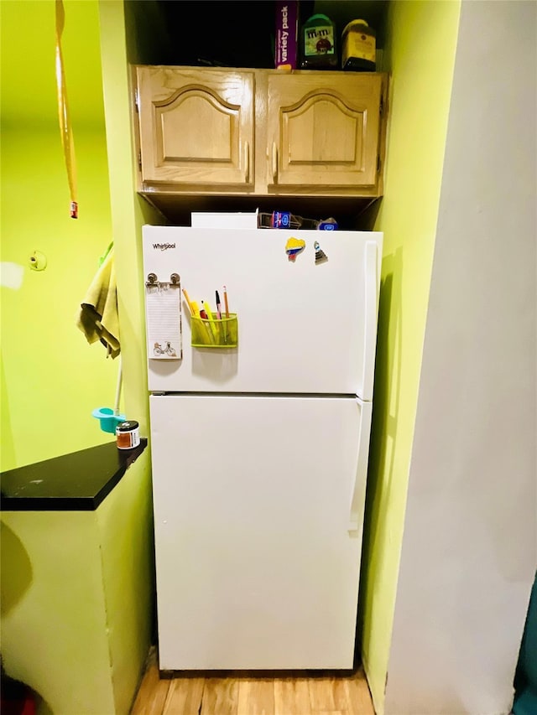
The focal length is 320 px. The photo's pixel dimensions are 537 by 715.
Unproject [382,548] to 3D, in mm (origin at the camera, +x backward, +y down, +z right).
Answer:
(-1124, 678, 403)

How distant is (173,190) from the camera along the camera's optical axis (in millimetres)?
1119

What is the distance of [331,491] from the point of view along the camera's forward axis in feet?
3.58

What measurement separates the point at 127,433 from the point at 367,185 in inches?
46.9

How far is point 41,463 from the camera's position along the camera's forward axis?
101 centimetres

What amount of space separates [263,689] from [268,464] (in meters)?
0.89

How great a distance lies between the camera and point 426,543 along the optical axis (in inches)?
38.6

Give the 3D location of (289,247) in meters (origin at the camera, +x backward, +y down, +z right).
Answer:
(-0.97, -0.34, 0.06)

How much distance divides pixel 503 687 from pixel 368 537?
0.59 metres

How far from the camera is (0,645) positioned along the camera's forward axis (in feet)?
3.01

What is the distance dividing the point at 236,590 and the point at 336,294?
3.60 feet

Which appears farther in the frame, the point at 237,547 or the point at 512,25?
the point at 237,547

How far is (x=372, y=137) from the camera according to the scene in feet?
3.54

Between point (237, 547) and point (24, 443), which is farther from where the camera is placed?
point (24, 443)

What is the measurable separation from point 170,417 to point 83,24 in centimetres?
145

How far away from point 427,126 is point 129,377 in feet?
4.00

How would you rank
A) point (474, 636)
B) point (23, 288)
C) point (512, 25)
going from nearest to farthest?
point (512, 25), point (474, 636), point (23, 288)

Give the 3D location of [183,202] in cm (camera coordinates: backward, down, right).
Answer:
(-126, -61, -34)

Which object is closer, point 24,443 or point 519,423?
point 519,423

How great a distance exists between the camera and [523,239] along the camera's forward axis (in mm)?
839

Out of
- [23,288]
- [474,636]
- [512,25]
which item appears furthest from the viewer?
[23,288]

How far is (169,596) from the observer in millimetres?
1141

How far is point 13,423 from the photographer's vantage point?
72.6 inches
